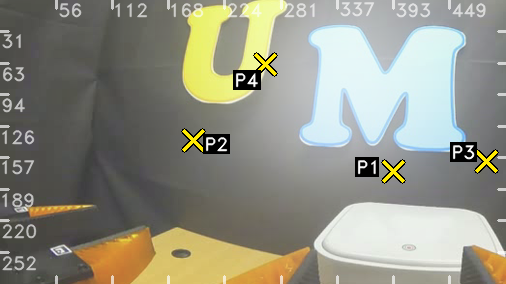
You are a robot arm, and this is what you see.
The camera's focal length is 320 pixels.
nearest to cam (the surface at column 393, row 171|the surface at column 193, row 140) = surface at column 393, row 171
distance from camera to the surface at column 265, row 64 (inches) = 28
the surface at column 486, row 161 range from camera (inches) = 19
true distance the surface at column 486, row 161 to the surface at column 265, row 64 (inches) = 22
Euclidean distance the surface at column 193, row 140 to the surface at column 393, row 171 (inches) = 21
